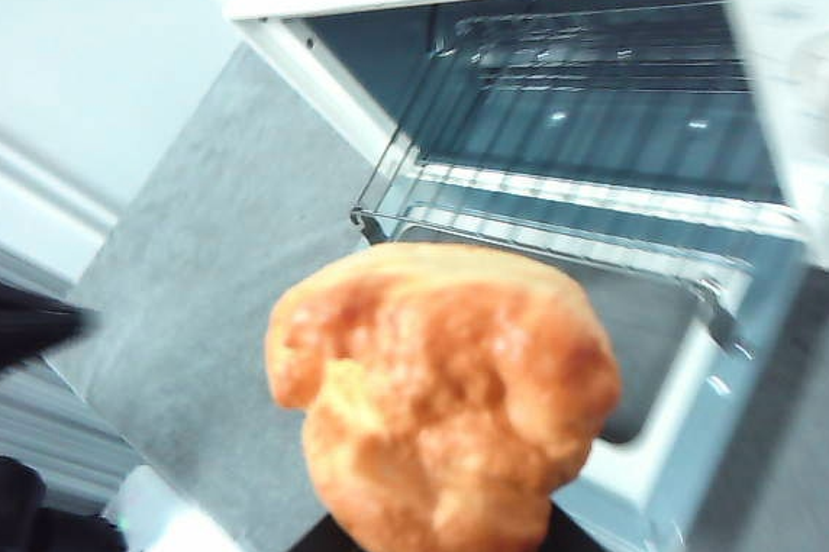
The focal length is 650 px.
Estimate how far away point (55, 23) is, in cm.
126.8
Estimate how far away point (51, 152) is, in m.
1.347
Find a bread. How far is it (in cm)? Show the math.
Location: (451, 368)
Edge pixels: (273, 312), (577, 472)
Apparent size = sqrt((577 - 273)**2 + (472 - 312)**2) = 344 px
Actual size ~ 4.4 cm
Distance from the camera = focal length * actual size / apparent size = 650 * 4.4 / 344 = 8.3 cm
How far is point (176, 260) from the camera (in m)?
0.696
